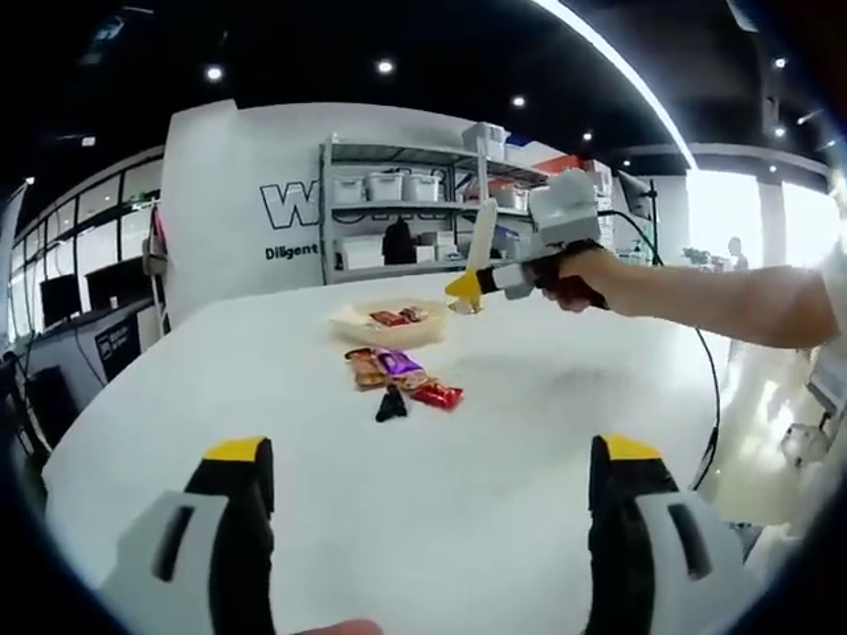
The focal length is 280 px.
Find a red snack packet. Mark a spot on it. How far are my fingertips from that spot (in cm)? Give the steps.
Where the fingertips would meet: pixel (422, 425), depth: about 12.4 cm
Red snack packet: pixel (445, 397), depth: about 25.5 cm
Ahead = object depth - fingertip depth = 25.5 - 12.4 = 13.1 cm
Right of the fingertips: about 1.8 cm
Down from the fingertips: about 2.4 cm
Distance = sqrt(ahead^2 + right^2 + down^2) = sqrt(13.1^2 + 1.8^2 + 2.4^2) = 13.4 cm
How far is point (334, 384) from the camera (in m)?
0.30
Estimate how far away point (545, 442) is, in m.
0.19
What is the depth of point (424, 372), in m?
0.30
